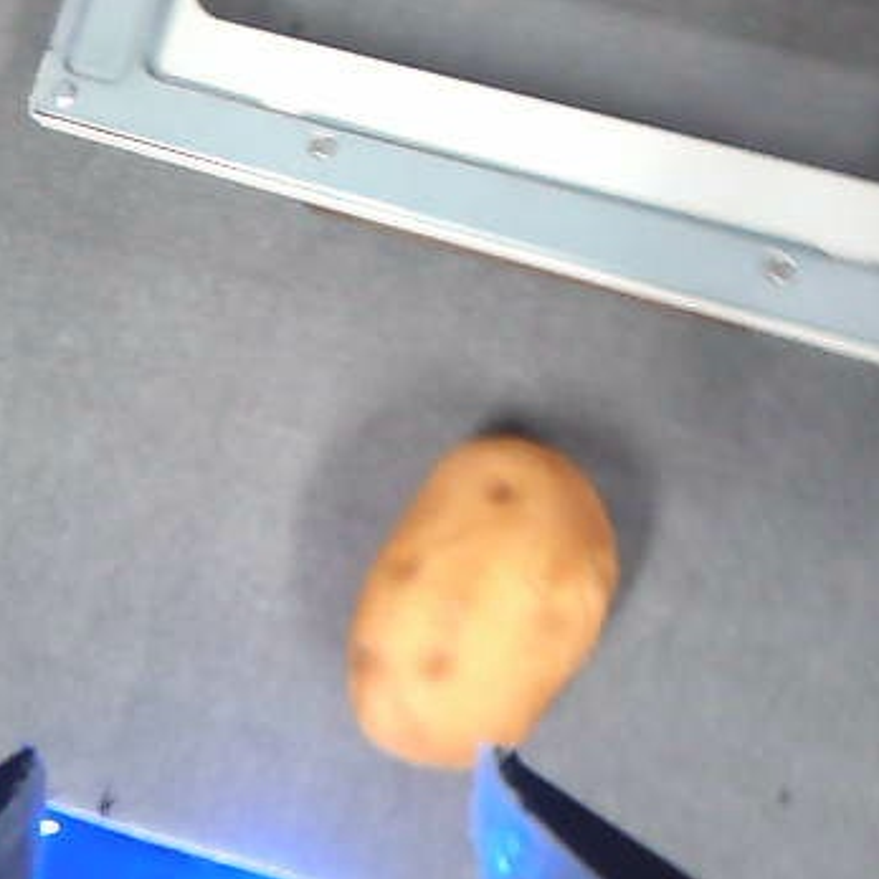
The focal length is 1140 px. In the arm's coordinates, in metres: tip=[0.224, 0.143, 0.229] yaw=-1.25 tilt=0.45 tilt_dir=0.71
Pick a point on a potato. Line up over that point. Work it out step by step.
Potato: pixel (490, 586)
Spot straight below the gripper: (388, 684)
Error right in the image ≈ 0.027 m
Error up in the image ≈ 0.026 m
Image right, in the arm's axes = (cos(yaw), sin(yaw)) = (cos(-1.25), sin(-1.25)) = (0.315, -0.949)
Image up, in the arm's axes = (-sin(yaw), cos(yaw)) = (0.949, 0.315)
Move = error right × image right + error up × image up = 0.027 × (0.315, -0.949) + 0.026 × (0.949, 0.315) = (0.033, -0.017) m
New position = tip + move = (0.224, 0.143) + (0.033, -0.017) = (0.257, 0.126) m
Distance to move = √(0.033² + (-0.017)²) = 0.037 m
Lined up before the move (within 0.02 m)? 0.037 ≥ 0.02, so no
